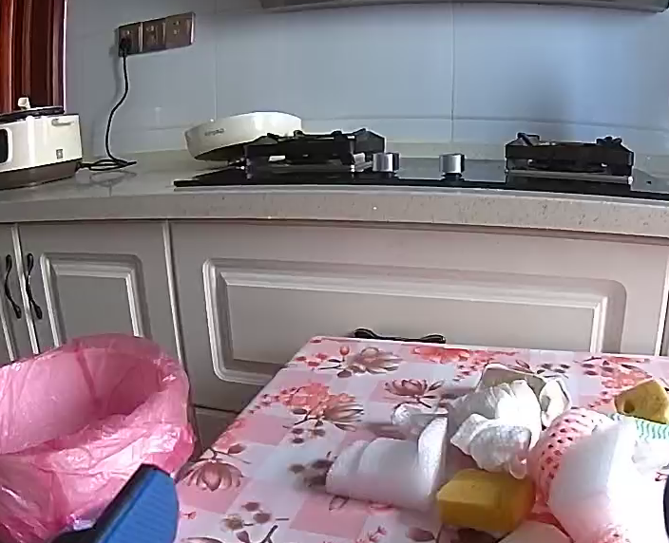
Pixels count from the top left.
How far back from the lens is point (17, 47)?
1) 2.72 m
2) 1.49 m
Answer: 2
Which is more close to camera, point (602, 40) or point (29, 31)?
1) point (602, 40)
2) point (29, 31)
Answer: 1
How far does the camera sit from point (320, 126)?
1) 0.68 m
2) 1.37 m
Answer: 2
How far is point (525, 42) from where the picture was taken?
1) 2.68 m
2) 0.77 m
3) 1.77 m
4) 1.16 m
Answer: 4
